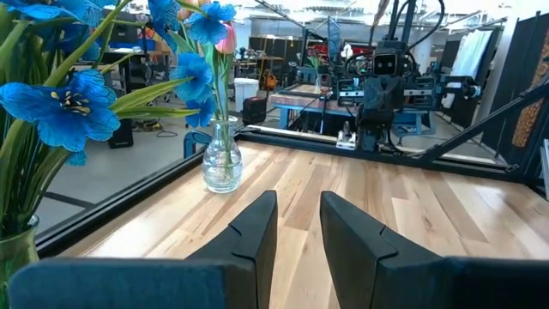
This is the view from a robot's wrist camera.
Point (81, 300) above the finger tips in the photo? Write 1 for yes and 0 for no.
0
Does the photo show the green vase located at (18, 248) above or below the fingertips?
below
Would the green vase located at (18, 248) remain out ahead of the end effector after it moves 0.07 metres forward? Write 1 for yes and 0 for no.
0
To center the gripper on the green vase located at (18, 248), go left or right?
left
